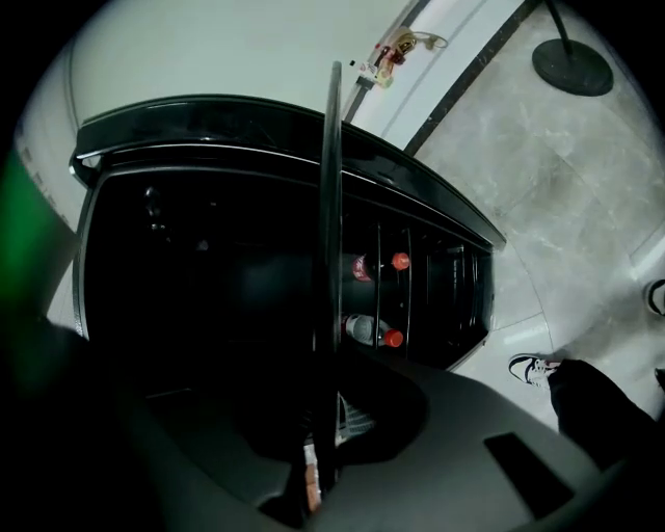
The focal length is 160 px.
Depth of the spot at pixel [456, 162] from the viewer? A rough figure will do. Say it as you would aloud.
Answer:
Sixty-two centimetres.
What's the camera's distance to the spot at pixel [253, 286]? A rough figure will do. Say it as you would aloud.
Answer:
Forty centimetres.
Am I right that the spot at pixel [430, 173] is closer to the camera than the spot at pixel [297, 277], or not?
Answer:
Yes.
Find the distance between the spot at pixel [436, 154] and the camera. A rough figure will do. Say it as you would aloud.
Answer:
Seventy-one centimetres.
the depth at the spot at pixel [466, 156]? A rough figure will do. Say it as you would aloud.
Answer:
Fifty-seven centimetres.
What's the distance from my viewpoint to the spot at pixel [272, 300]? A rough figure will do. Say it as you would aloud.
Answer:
Forty-two centimetres.
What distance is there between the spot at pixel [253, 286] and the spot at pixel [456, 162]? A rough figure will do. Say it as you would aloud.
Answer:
One hundred eight centimetres.
